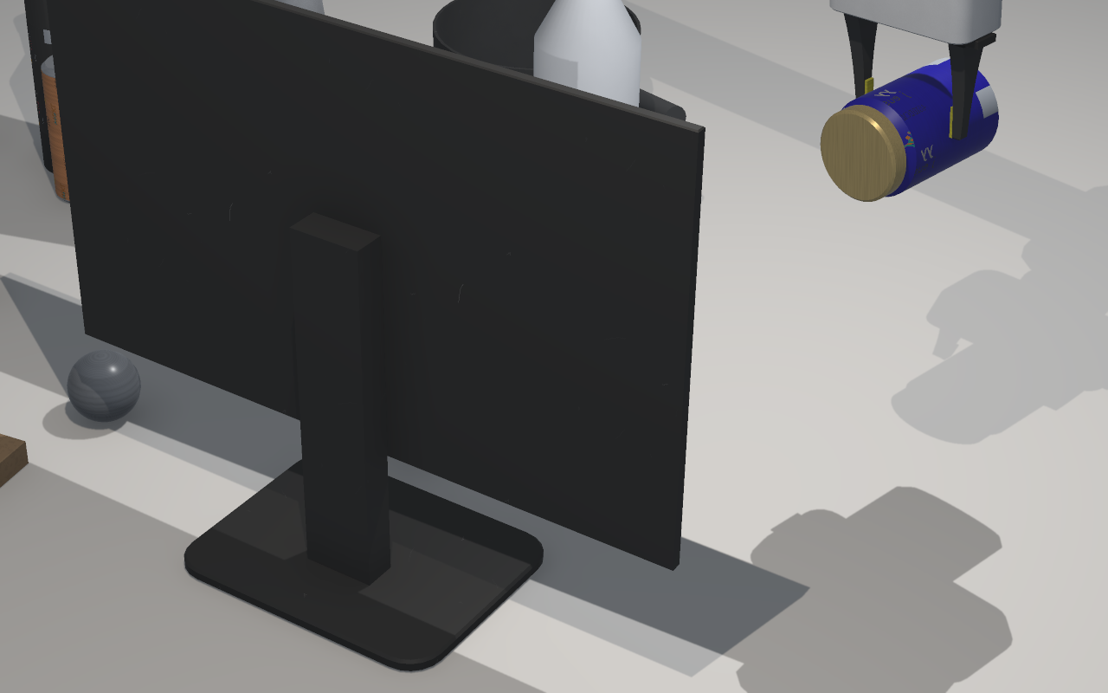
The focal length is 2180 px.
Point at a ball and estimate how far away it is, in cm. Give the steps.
Position in the image: (104, 385)
Opposite edges: (67, 385), (140, 385)
Apparent size = 140 - 67 = 73 px
True size ≈ 5.6 cm
Distance = focal length × true size / apparent size = 2180 × 5.6 / 73 = 167.2 cm
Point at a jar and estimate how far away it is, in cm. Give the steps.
Position in the image: (904, 133)
Opposite edges: (827, 171), (991, 89)
Apparent size = √((991 - 827)² + (171 - 89)²) = 183 px
True size ≈ 12.8 cm
Distance = focal length × true size / apparent size = 2180 × 12.8 / 183 = 152.5 cm
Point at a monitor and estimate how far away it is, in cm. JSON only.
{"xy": [389, 296], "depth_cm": 142.7}
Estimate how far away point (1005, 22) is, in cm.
239.8
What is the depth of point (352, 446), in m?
1.47
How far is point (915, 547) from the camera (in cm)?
159.4
